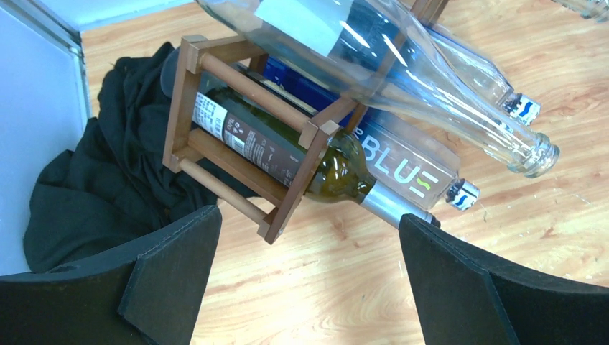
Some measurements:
<question>Tell me the sideways offset of the black cloth seen at column 108, row 195 relative to the end effector. Reply in plain English.</question>
<answer>About 0.265 m to the left.</answer>
<question>Along the approach direction, how far must the gripper still advance to reach the wine rack seen at column 208, row 55? Reply in plain English.</question>
<answer>Around 0.129 m to go.</answer>
<question>What forward advance puts the fingertips level with the black cloth seen at column 108, row 195? Reply in plain English.</question>
<answer>That'd be 0.151 m.</answer>
<question>Left/right offset of the wine rack seen at column 208, row 55 with respect to the end effector? Reply in plain English.</question>
<answer>For the wine rack seen at column 208, row 55: 0.076 m to the left.</answer>
